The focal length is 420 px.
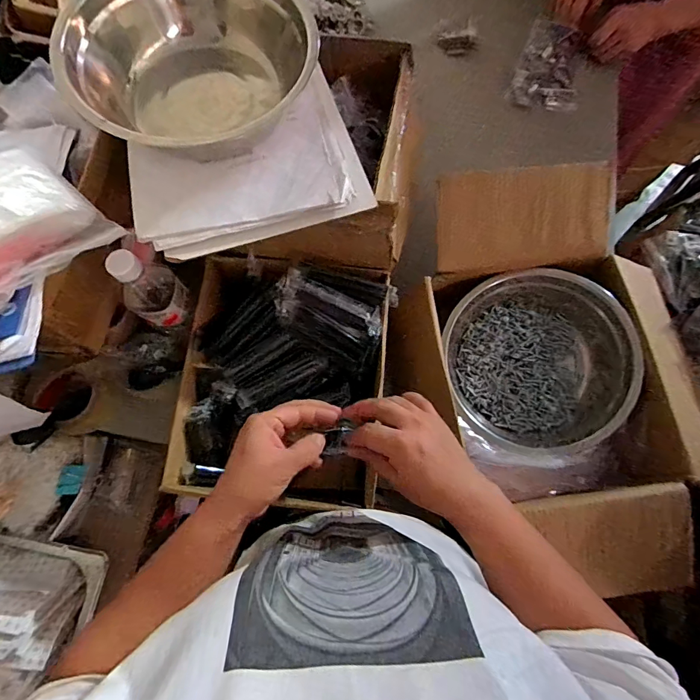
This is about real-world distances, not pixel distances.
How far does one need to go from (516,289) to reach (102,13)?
60.9 cm

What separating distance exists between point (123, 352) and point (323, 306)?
0.287 meters

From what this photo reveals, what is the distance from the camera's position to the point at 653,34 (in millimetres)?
790

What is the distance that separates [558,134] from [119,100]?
29.24 inches

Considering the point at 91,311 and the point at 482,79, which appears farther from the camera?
the point at 482,79

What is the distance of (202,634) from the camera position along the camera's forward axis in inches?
10.75

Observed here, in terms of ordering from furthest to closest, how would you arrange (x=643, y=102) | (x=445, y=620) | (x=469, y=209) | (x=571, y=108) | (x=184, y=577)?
1. (x=643, y=102)
2. (x=571, y=108)
3. (x=469, y=209)
4. (x=184, y=577)
5. (x=445, y=620)

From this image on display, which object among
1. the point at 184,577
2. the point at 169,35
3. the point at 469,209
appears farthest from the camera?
the point at 469,209

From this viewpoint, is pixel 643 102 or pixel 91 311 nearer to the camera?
pixel 91 311

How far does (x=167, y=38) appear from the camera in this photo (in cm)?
45.6

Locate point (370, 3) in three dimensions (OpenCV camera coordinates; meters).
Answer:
(0.043, -0.721, 0.873)

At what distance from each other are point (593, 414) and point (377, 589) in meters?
0.426

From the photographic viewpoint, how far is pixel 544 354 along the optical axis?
24.20 inches

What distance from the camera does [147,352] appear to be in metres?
0.594

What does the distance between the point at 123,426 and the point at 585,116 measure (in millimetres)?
970

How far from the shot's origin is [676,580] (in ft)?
1.806

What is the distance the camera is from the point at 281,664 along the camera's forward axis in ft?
0.834

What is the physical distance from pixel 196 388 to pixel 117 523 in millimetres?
272

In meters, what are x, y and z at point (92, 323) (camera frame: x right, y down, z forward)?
(-0.306, -0.032, 0.498)

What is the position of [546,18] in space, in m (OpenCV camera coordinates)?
(0.388, -0.657, 0.831)

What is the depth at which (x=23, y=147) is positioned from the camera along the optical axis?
480 mm

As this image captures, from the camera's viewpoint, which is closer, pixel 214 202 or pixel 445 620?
pixel 445 620

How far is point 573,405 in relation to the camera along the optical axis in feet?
1.982
